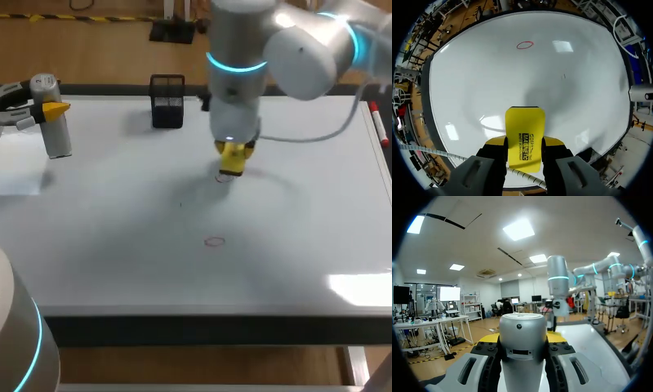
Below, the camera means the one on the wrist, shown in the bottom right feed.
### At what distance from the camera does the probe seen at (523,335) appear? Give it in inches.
Roughly 2.8 in from the viewpoint.

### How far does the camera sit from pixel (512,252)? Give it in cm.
I'd say 268.6 cm.

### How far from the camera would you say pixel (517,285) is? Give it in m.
The depth is 5.473 m.

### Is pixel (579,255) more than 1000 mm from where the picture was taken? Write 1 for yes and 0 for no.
1

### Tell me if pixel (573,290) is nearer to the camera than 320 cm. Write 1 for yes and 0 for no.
1

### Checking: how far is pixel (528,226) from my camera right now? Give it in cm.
140.6 cm.

